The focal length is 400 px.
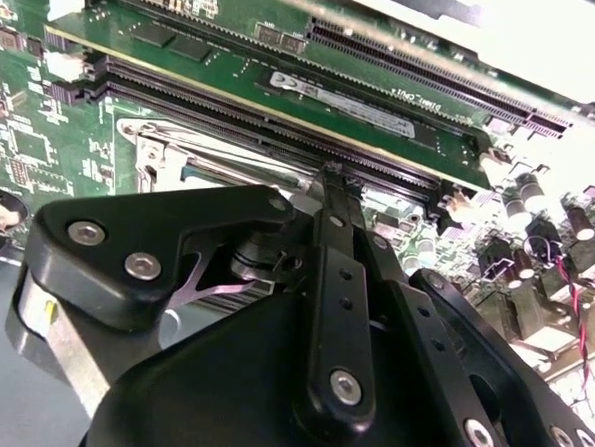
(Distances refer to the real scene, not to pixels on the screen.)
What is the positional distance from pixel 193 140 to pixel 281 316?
10.3 cm

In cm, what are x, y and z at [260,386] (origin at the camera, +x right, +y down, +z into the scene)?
(-0.6, 2.6, 6.5)

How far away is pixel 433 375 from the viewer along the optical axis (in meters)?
0.072

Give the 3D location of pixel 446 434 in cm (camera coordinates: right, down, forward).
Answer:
(2.4, 3.4, 6.3)

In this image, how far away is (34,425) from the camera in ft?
0.619

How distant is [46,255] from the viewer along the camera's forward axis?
6.8 centimetres

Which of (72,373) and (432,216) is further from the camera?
(432,216)

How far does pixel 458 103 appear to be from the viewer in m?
0.133

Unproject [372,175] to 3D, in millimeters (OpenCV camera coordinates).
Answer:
(29, -19, 155)

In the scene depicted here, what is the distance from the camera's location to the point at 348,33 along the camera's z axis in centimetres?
11.5

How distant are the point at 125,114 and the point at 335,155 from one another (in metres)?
0.086

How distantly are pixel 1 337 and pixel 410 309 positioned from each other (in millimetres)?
220

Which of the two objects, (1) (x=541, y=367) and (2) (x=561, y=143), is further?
(1) (x=541, y=367)

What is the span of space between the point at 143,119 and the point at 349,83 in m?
0.083

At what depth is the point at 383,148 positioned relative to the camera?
114mm

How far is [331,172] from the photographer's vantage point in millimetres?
151

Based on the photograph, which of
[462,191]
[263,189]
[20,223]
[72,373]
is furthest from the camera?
[20,223]

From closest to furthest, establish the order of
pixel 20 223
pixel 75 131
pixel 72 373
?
pixel 72 373 → pixel 75 131 → pixel 20 223

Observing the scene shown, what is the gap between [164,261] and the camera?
75mm

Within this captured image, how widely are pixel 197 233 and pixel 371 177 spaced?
86mm

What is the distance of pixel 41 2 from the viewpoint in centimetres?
13.3

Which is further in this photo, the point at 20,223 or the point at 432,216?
the point at 20,223
